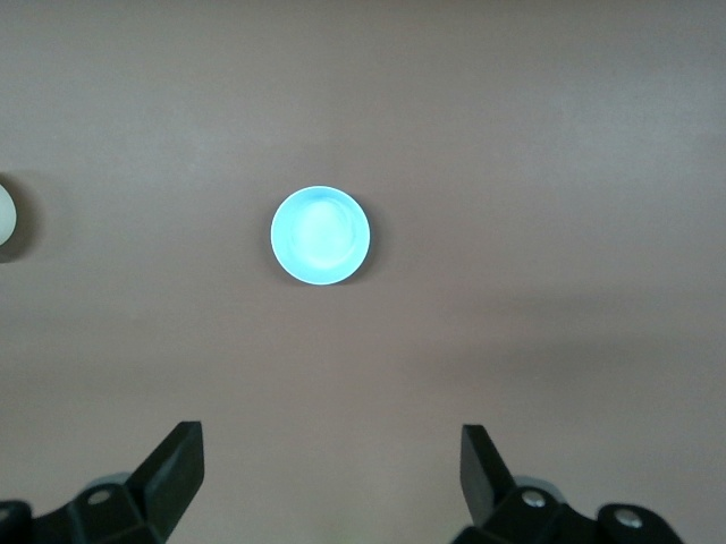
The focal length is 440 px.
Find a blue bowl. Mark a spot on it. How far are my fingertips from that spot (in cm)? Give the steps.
Where the fingertips would meet: pixel (336, 433), depth ≈ 16.4 cm
Blue bowl: pixel (321, 231), depth ≈ 57.0 cm
Ahead = object depth - fingertip depth = 57.0 - 16.4 = 40.6 cm
Right of the fingertips ≈ -4.7 cm
Down from the fingertips ≈ -11.4 cm
Distance = √(ahead² + right² + down²) = √(40.6² + (-4.7)² + (-11.4)²) = 42.4 cm
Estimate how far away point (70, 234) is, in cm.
57.2
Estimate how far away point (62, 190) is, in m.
0.564
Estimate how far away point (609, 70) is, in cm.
53.9
